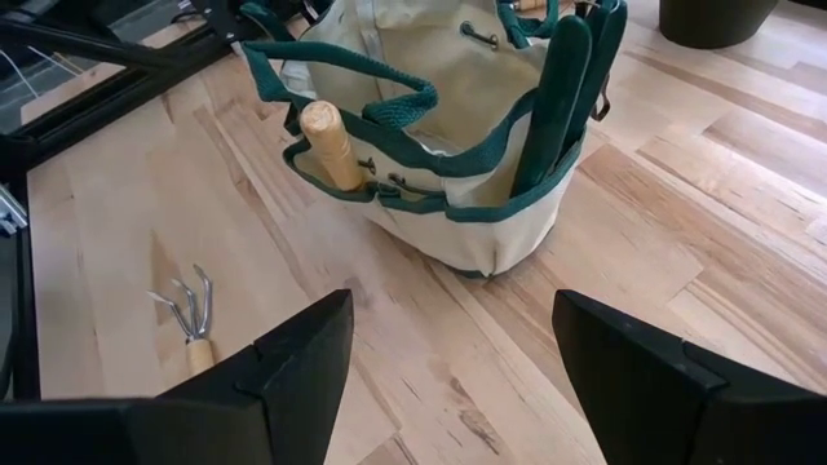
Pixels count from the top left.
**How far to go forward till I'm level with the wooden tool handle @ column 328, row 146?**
Approximately 10 centimetres

